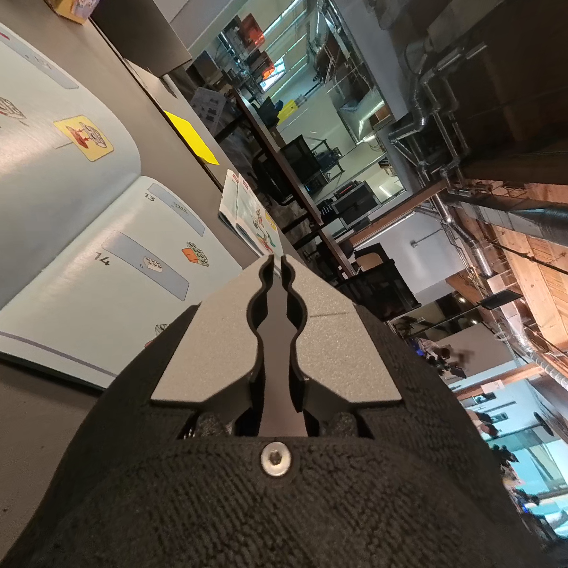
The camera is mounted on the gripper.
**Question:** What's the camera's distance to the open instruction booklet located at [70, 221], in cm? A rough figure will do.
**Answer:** 13cm

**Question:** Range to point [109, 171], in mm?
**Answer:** 161mm

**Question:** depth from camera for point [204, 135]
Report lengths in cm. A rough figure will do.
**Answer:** 45cm

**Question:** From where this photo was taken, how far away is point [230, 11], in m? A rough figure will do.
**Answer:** 3.91m

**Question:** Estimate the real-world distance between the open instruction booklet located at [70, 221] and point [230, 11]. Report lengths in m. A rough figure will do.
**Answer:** 5.69m

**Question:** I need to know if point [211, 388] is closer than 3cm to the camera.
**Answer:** nope

